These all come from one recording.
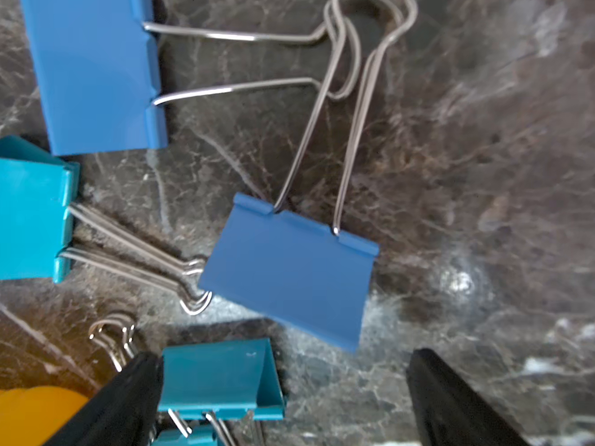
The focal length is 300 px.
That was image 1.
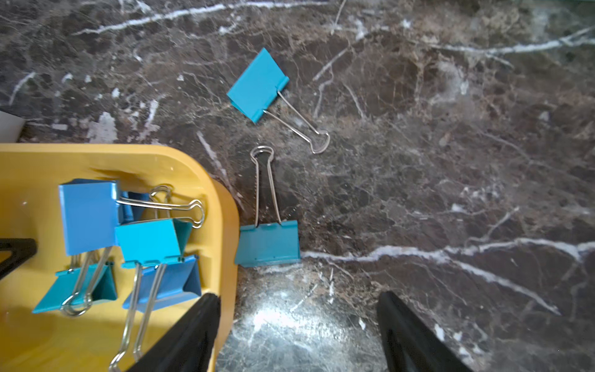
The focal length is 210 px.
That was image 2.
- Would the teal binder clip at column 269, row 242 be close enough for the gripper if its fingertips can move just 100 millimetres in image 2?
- yes
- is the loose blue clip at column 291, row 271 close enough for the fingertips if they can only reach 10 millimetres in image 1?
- no
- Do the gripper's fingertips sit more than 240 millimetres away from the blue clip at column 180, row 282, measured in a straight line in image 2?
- no
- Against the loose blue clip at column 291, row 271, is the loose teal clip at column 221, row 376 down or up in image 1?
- down
